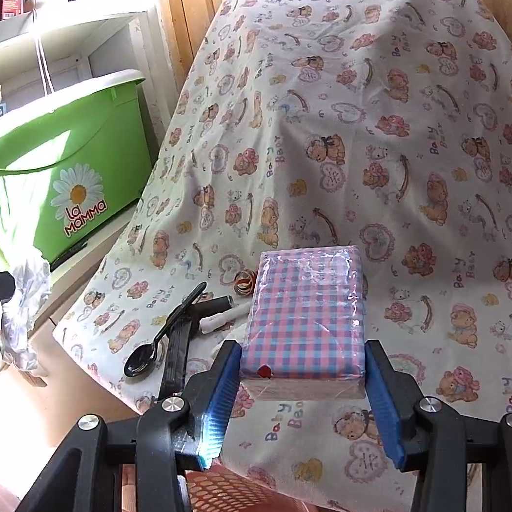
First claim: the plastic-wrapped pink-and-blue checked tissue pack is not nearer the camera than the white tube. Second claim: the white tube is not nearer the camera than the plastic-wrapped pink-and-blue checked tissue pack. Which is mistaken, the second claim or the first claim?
the first claim

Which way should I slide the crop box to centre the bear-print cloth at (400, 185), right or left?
right

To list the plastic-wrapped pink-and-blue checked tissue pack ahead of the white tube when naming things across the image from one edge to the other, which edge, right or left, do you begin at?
right

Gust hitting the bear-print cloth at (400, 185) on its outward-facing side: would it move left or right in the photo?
left

